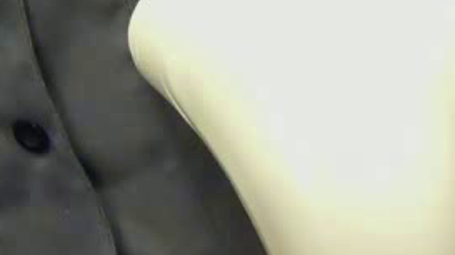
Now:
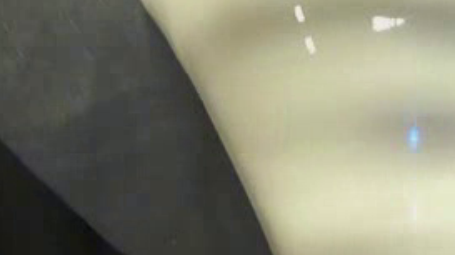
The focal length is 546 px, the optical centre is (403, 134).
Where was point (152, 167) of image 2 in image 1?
out of view
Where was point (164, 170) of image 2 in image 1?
out of view
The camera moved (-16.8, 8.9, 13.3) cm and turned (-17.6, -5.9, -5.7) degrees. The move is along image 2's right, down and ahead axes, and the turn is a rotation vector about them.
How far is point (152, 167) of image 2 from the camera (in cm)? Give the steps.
Match in image 1: out of view, so can't triangulate
Depth by eye ≈ 17.8 cm
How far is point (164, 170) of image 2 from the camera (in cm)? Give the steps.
Match in image 1: out of view, so can't triangulate
Depth by eye ≈ 18.0 cm
